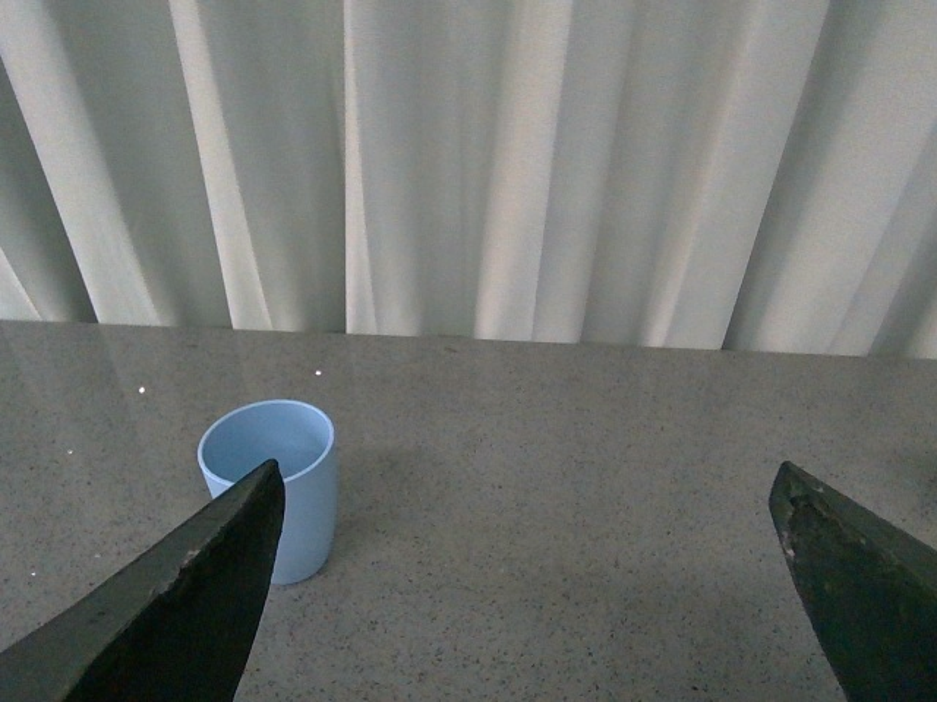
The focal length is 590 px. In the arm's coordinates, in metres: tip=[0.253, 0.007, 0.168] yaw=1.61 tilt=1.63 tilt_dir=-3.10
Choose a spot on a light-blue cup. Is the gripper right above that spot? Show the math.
Light-blue cup: at (309, 521)
Spot straight below the gripper: below the image
Offset right in the image ~ -0.100 m
Offset up in the image ~ 0.191 m
Image right, in the arm's axes = (cos(yaw), sin(yaw)) = (cos(1.61), sin(1.61)) = (-0.039, 0.999)
Image up, in the arm's axes = (-sin(yaw), cos(yaw)) = (-0.999, -0.039)
Move = offset right * image right + offset up * image up = -0.100 * (-0.039, 0.999) + 0.191 * (-0.999, -0.039) = (-0.187, -0.107) m
New position = tip + move = (0.253, 0.007) + (-0.187, -0.107) = (0.066, -0.100) m
Length of the move = sqrt((-0.187)**2 + (-0.107)**2) = 0.215 m
Lined up (within 0.02 m)? 0.215 >= 0.02, so no
